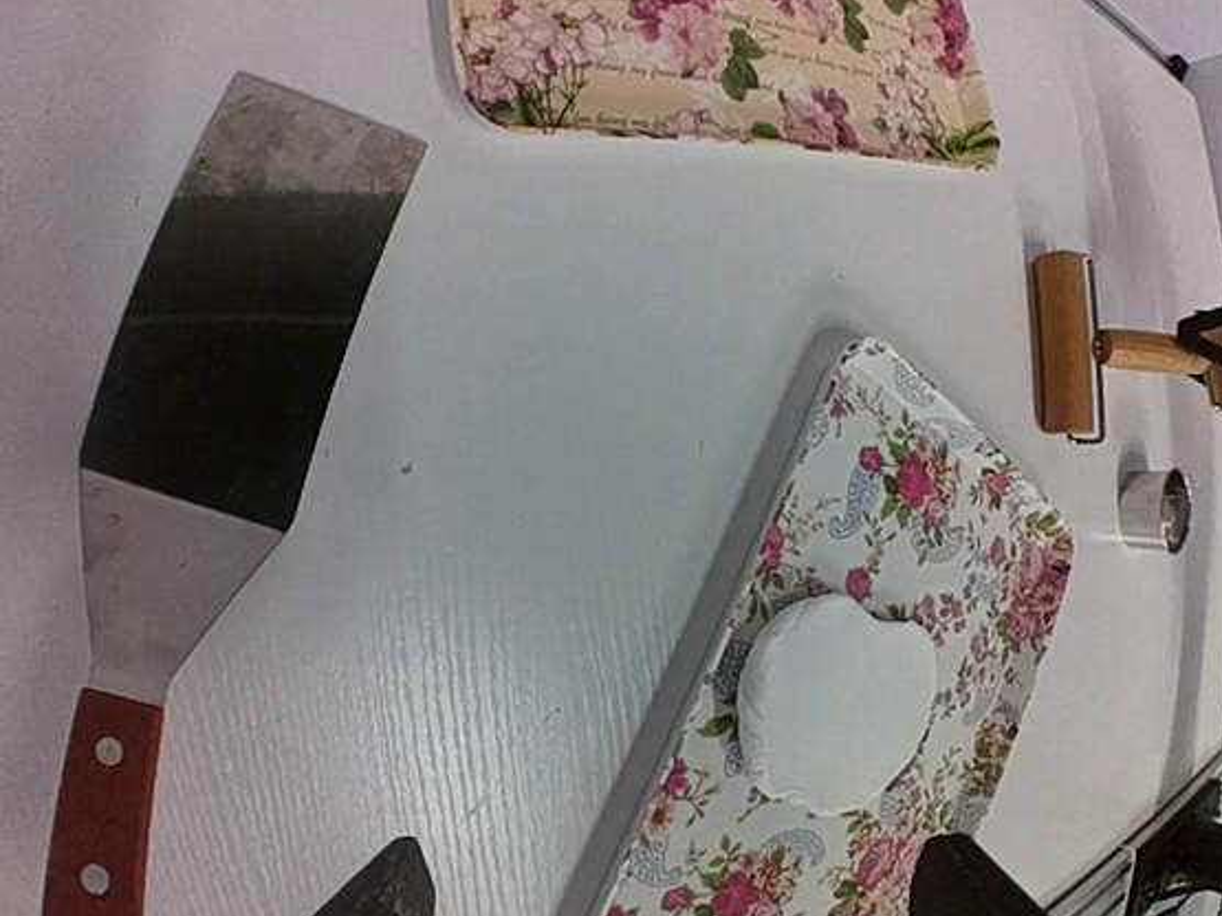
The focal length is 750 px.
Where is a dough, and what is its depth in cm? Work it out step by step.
Pixel: (835, 701)
Edges: (789, 802), (869, 612)
Apparent size = sqrt((869 - 789)**2 + (802 - 612)**2) = 206 px
Actual size ~ 8.7 cm
Depth = focal length * actual size / apparent size = 750 * 8.7 / 206 = 31.7 cm
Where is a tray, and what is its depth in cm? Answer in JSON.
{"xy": [974, 544], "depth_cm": 36.3}
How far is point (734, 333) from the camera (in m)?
0.286
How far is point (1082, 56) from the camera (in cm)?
45.4
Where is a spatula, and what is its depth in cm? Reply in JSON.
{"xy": [201, 423], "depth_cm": 18.8}
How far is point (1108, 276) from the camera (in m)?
0.453
